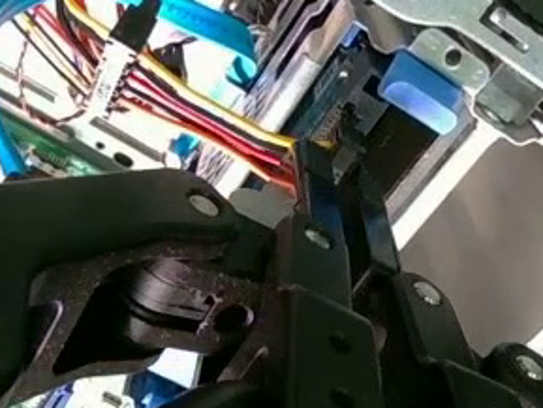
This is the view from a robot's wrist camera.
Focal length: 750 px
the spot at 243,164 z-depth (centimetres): 17.1
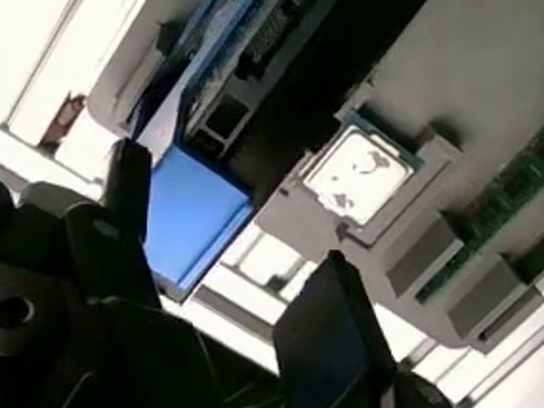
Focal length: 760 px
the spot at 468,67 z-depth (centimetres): 31.1
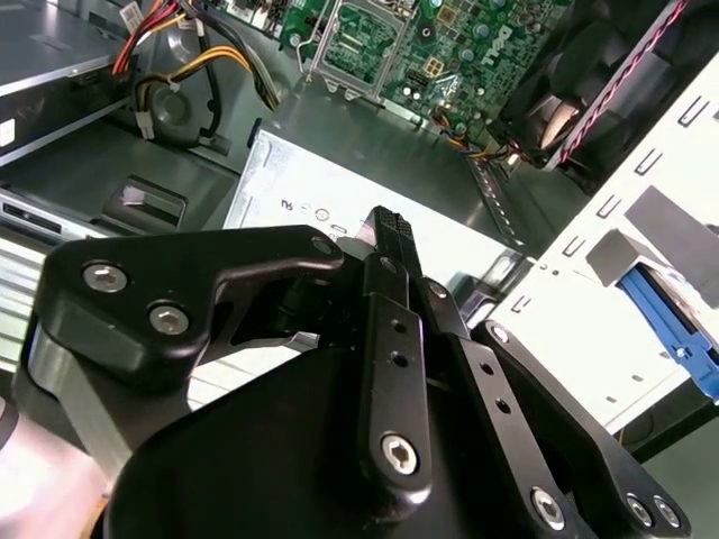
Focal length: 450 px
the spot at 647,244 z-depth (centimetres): 37.7
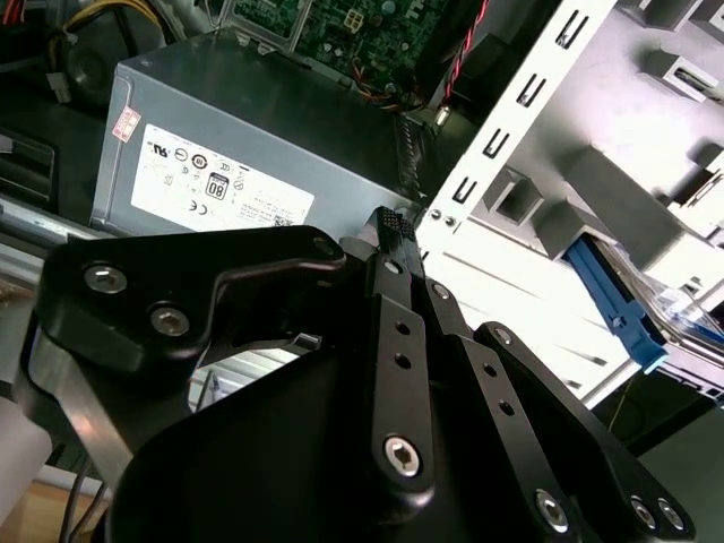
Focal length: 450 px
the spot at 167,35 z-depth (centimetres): 27.9
